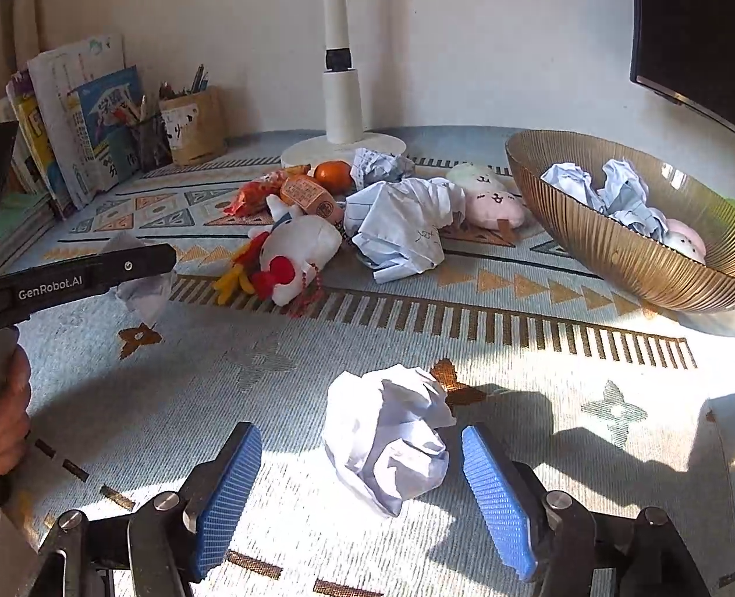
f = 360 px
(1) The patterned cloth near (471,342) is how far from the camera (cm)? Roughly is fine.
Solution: 20 cm.
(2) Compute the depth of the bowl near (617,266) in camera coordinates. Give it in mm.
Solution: 181 mm.
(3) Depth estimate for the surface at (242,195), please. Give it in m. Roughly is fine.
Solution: 0.30 m.
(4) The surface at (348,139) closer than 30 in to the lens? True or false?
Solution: True.
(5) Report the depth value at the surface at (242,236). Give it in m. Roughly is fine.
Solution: 0.30 m.
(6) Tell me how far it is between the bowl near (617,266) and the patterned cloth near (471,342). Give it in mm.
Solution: 106 mm.
